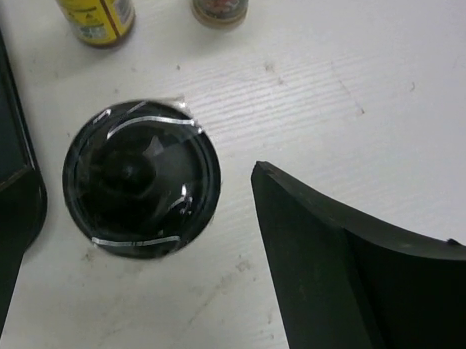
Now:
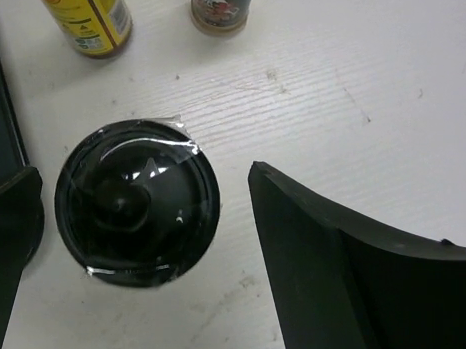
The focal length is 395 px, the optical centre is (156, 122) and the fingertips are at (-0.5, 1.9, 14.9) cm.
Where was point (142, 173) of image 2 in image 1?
[147, 151]
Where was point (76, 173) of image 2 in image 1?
[83, 150]
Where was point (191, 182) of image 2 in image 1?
[194, 159]
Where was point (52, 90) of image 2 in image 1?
[56, 78]
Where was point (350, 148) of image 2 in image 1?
[344, 138]
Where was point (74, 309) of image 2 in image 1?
[75, 292]
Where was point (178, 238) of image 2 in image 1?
[180, 212]
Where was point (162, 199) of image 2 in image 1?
[166, 174]
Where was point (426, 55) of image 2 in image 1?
[419, 50]
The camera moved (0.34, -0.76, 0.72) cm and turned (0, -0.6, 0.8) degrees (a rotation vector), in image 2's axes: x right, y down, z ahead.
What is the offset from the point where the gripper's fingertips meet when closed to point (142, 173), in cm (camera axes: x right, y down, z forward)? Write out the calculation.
Same point in image 1: (147, 151)
Lens distortion: small
With the camera's turn undone = (147, 151) rotated by (0, 0.6, -0.8) degrees = (152, 151)
Shift in y = 151 - 173 = -22 px
Pixels from centre = 151 - 122 = 29 px
Depth = (focal length × move down - pixels from centre × move ahead) / shift = (395 × (-0.76) - 29 × 0.72) / (-22) = (-300.2 - 20.88) / (-22) = -321.08 / (-22) = 14.6 cm
Right of the camera = (x - centre x) × depth / focal length = (142 - 156) × 14.6 / 395 = -0.5 cm
Down from the camera = (y - centre y) × depth / focal length = (173 - 122) × 14.6 / 395 = 1.9 cm
From the fingertips = (right, down, depth) - fingertips = (-0.5, 1.9, 14.6) - (-0.5, 1.9, 14.9) = (0.0, 0.0, -0.3) cm
Between the fingers? yes
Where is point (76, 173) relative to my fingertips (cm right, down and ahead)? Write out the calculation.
Same point in image 1: (83, 150)
Lens distortion: small
With the camera's turn undone = (83, 150) rotated by (0, 0.6, -0.8) degrees = (88, 151)
Shift in y = 151 - 173 = -22 px
Pixels from centre = 151 - 122 = 29 px
Depth = (focal length × move down - pixels from centre × move ahead) / shift = (395 × (-0.76) - 29 × 0.72) / (-22) = (-300.2 - 20.88) / (-22) = -321.08 / (-22) = 14.6 cm
Right of the camera = (x - centre x) × depth / focal length = (76 - 156) × 14.6 / 395 = -3.0 cm
Down from the camera = (y - centre y) × depth / focal length = (173 - 122) × 14.6 / 395 = 1.9 cm
From the fingertips = (right, down, depth) - fingertips = (-3.0, 1.9, 14.6) - (-0.5, 1.9, 14.9) = (-2.5, 0.0, -0.3) cm
Between the fingers? maybe
